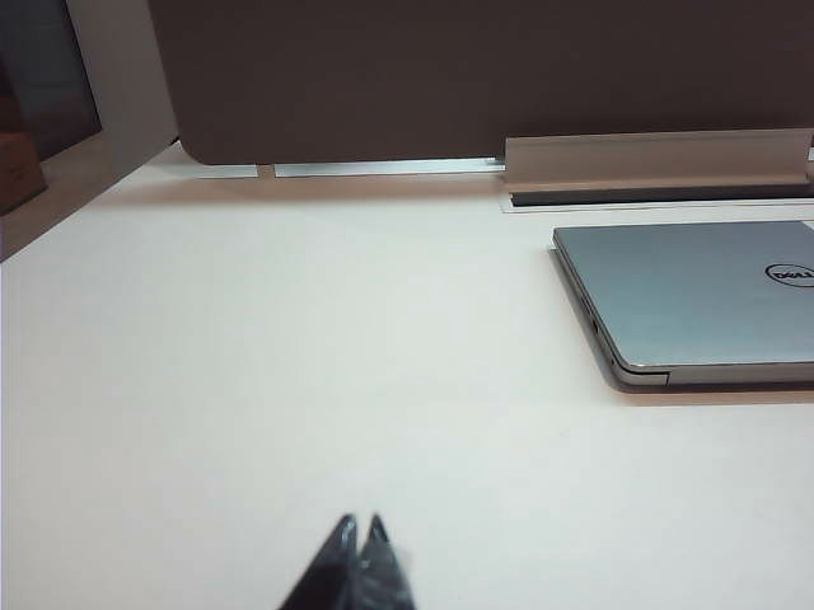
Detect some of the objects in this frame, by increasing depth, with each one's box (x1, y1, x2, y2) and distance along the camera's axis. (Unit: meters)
silver dell laptop: [553, 221, 814, 389]; 0.407 m
dark brown desk divider: [151, 0, 814, 164]; 0.708 m
brown cardboard box: [0, 132, 46, 215]; 2.716 m

